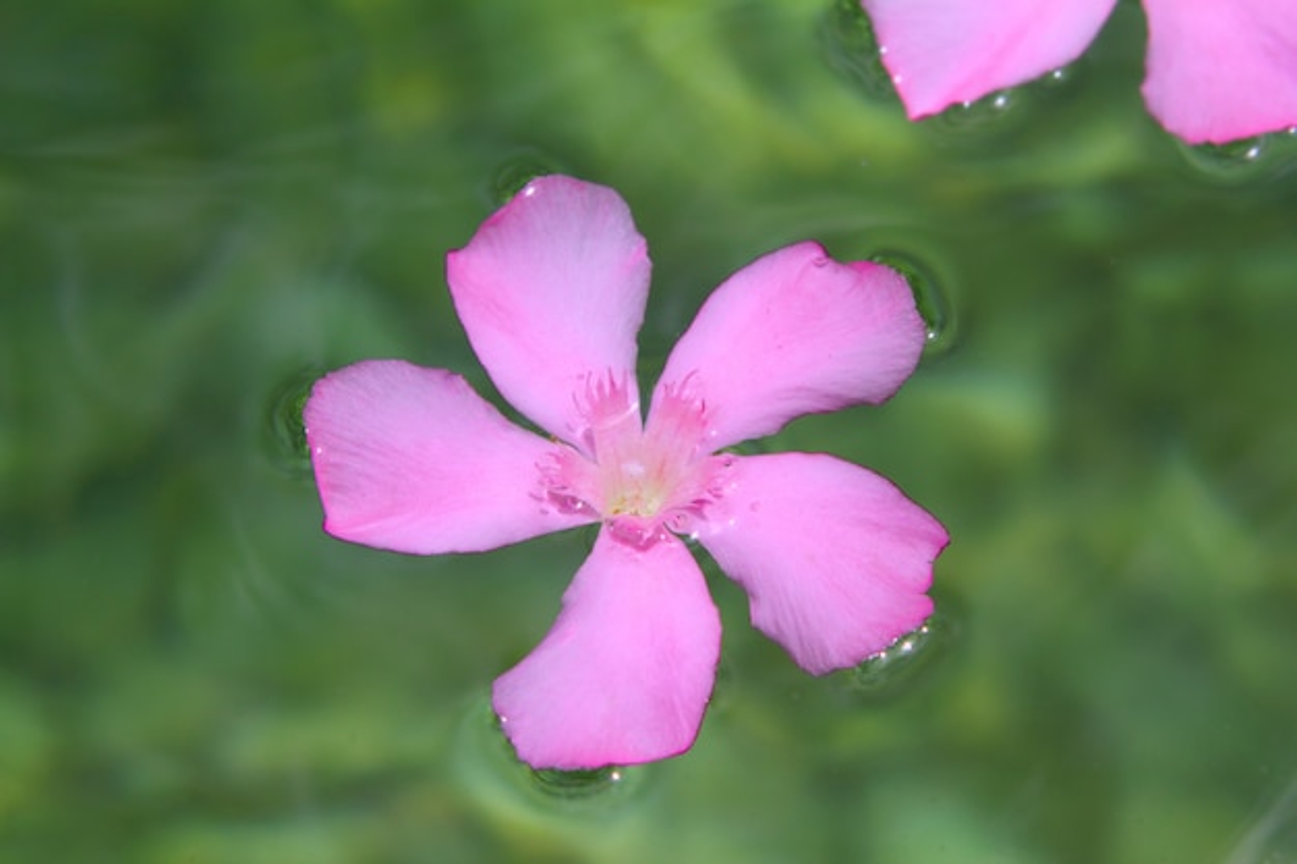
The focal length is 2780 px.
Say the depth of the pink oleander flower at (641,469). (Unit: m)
0.198 m
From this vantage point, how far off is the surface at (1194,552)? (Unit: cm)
21.2 cm
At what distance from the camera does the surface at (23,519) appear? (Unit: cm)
21.2 cm
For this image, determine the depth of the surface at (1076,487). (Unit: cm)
21.4 cm
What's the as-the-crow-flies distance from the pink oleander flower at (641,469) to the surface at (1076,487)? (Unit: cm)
3.7 cm
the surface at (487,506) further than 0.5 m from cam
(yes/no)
no
